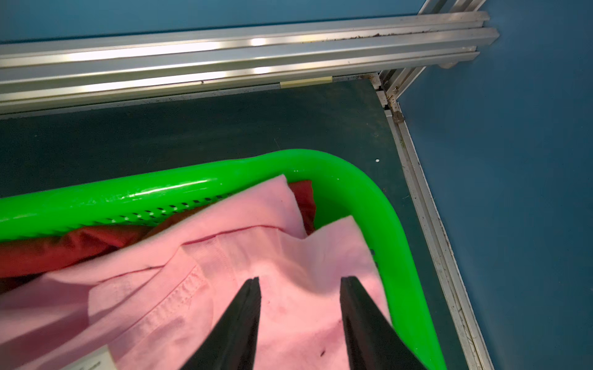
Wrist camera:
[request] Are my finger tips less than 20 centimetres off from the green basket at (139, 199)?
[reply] Yes
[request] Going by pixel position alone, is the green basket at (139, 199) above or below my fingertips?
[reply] Above
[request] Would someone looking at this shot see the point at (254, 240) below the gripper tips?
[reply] No
